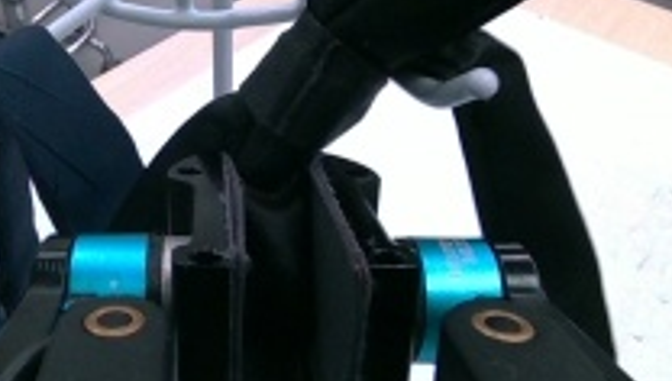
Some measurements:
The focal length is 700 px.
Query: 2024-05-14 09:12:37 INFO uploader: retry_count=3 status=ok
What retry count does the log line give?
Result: The log line gives a retry count of 3.
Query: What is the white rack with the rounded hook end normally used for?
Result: hanging things up
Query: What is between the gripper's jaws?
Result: black fabric or strap-like material
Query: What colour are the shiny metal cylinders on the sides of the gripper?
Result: They are bright blue.
Query: Need the closer of the black strap at [324, 85] and the spot at [437, 163] to the camera. Reply in plain English.
Result: The black strap at [324, 85] is nearer.
